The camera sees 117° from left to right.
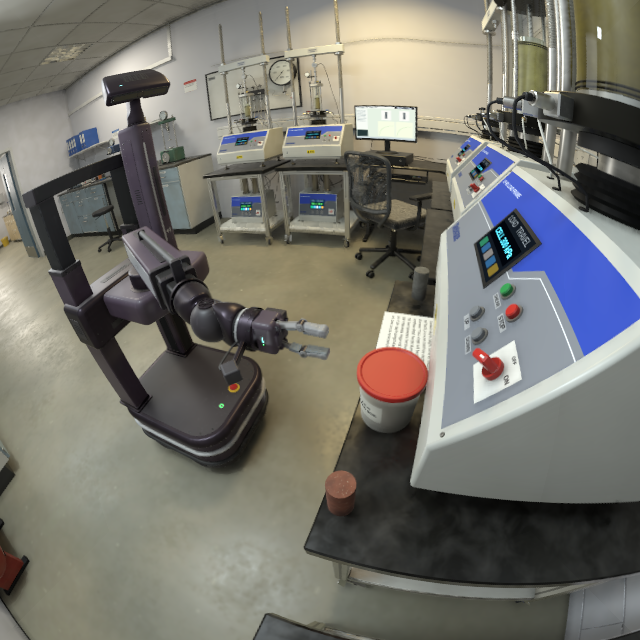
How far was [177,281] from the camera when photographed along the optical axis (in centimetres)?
55.6

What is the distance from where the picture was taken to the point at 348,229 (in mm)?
2676

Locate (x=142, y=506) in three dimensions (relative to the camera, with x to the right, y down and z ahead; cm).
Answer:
(-74.9, 78.7, 100.4)

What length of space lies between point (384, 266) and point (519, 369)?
7.711ft

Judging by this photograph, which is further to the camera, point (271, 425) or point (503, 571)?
point (271, 425)

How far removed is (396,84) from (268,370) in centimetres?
278.1

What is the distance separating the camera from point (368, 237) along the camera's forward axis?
9.671ft

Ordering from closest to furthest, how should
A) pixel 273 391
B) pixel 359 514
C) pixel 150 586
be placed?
pixel 359 514, pixel 150 586, pixel 273 391

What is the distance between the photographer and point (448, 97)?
2226 mm

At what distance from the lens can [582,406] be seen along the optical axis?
17.1cm

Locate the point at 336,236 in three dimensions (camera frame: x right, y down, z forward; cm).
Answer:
(16.6, -83.8, 305.7)

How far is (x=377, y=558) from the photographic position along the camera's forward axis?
307 millimetres

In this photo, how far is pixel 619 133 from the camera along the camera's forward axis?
159 mm

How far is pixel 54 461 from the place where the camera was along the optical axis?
3.650 ft

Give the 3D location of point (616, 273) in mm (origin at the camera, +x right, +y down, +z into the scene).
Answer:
(241, -38, 170)

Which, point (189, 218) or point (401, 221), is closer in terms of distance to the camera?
point (401, 221)

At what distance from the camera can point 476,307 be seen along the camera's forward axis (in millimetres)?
330

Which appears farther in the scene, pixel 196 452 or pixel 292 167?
pixel 292 167

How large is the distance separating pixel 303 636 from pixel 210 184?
10.510 ft

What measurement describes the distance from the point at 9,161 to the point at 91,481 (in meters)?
5.554

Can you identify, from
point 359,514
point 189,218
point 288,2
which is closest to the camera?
point 359,514

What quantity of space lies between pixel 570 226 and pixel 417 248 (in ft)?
8.651

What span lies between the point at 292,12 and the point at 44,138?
4.634 metres
